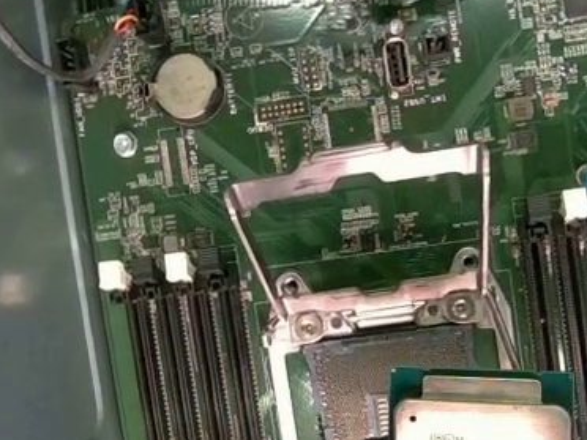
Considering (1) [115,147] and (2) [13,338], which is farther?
(1) [115,147]

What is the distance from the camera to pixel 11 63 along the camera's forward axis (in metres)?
0.182

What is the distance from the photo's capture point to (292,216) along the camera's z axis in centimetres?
19.6

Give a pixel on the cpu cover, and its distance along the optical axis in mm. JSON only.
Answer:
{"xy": [357, 167], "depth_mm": 137}

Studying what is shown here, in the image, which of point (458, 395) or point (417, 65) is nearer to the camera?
point (458, 395)

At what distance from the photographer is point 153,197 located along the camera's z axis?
20.3cm

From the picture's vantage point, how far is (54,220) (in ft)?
0.630

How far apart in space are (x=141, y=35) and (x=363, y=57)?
0.067 metres

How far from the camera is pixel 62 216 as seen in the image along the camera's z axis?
197 mm

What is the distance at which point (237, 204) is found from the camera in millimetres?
147

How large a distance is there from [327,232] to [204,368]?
0.058 metres

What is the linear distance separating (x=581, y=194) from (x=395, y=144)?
0.064m

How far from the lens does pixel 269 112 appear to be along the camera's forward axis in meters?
0.196

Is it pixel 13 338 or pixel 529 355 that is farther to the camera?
pixel 529 355

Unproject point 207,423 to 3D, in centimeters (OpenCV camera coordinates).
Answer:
(-2.7, 6.5, 20.1)

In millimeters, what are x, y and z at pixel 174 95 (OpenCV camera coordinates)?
(-36, -38, 194)

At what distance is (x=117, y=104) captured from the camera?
20.4 centimetres

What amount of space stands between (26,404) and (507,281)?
138mm
